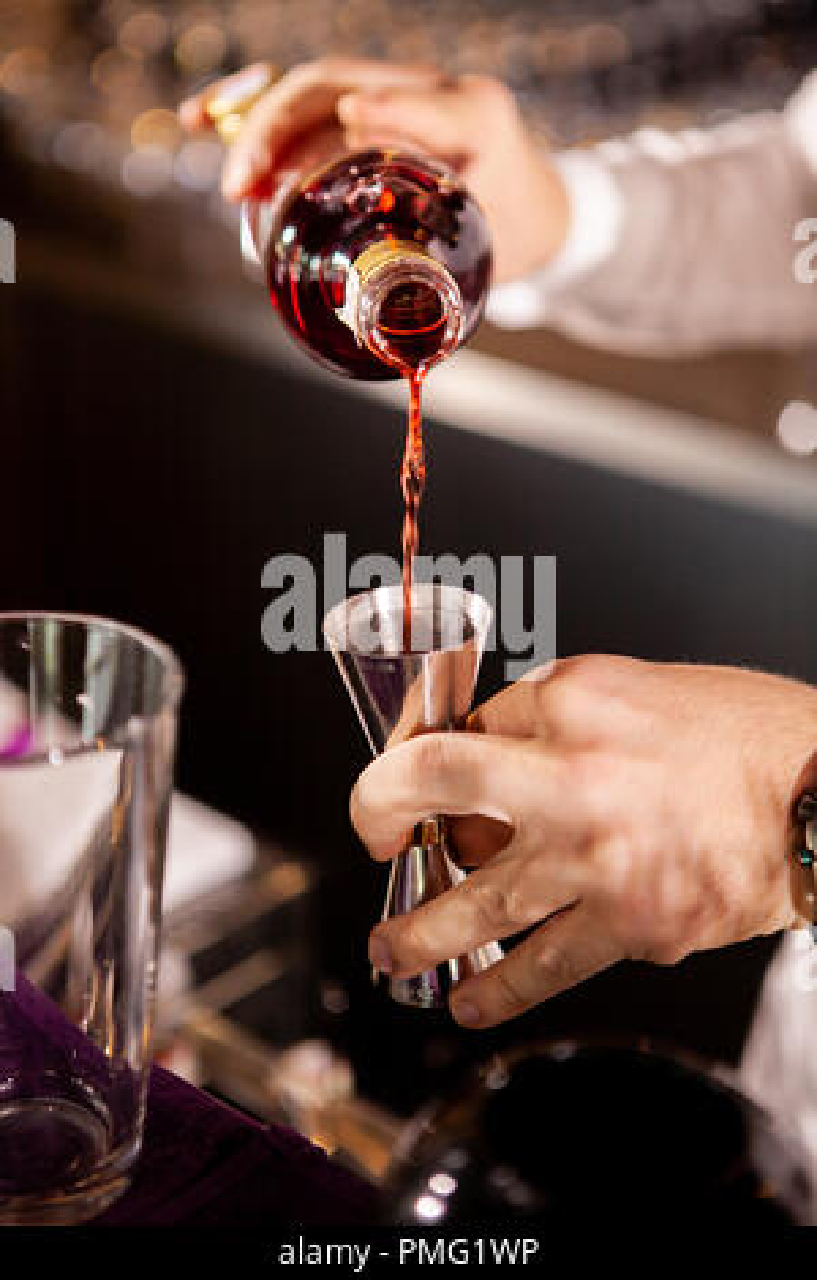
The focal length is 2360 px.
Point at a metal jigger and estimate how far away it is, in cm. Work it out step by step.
Location: (407, 714)
Edge pixels: (401, 589), (439, 1003)
Span in the image = √((439 - 401)² + (1003 - 589)²) = 416 px
Actual span ≈ 9.9 cm
Distance from the camera = focal length · actual span / span in the image = 2360 · 9.9 / 416 = 56.2 cm
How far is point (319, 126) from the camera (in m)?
0.825
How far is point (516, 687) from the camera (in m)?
0.576
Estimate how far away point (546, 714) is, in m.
0.569
